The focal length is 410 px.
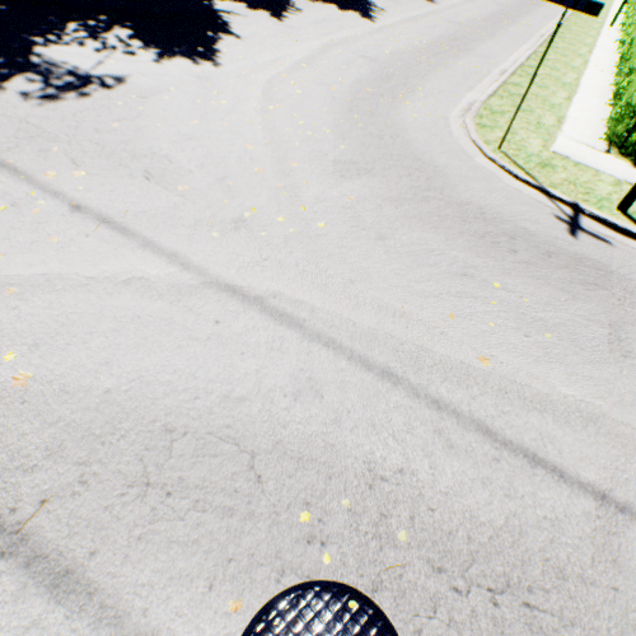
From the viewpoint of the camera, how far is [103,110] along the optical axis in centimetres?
680

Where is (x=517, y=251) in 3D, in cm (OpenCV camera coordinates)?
(298, -98, 594)

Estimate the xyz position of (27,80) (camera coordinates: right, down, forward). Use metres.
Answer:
(-4.65, -3.80, 7.03)

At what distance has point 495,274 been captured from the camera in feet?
17.9

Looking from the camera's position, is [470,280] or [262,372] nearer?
[262,372]

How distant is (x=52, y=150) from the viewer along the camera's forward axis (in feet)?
19.1

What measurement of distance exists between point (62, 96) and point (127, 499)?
6.76 metres

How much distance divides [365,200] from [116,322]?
12.8ft

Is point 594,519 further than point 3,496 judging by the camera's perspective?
Yes

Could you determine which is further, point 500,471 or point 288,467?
point 500,471

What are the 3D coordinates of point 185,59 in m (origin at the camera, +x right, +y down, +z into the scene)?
(-2.69, -5.29, 8.78)

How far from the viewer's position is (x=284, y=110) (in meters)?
7.92

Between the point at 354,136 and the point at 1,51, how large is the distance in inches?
246

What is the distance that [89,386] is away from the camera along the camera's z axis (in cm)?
352

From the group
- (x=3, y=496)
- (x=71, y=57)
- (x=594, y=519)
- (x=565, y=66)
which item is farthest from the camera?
(x=565, y=66)

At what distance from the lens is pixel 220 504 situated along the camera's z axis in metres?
3.01

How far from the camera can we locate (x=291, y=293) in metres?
4.62

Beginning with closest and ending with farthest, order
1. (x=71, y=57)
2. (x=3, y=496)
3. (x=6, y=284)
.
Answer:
(x=3, y=496), (x=6, y=284), (x=71, y=57)

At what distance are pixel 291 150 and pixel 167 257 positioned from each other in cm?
326

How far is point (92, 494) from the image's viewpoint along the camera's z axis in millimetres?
2950

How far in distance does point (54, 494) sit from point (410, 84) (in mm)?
10986

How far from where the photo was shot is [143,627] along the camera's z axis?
2.47m

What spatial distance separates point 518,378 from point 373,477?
2.07 m
